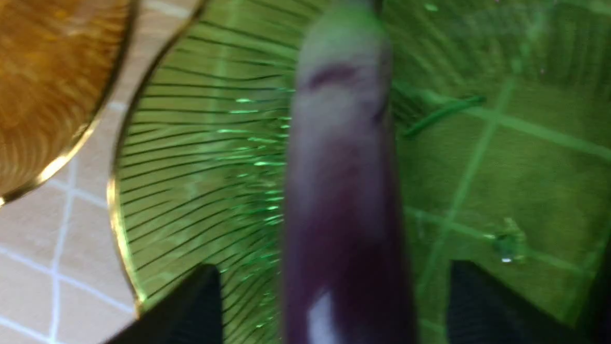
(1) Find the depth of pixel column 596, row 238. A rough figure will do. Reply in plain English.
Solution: The distance from the camera to pixel column 596, row 238 is 0.16 meters.
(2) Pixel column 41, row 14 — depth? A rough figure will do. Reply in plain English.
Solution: The camera is separated from pixel column 41, row 14 by 0.17 meters.
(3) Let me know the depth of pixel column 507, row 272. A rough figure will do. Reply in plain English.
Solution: Pixel column 507, row 272 has a depth from the camera of 0.17 meters.
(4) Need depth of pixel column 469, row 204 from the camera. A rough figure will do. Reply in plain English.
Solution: The distance between the lens and pixel column 469, row 204 is 0.17 meters.
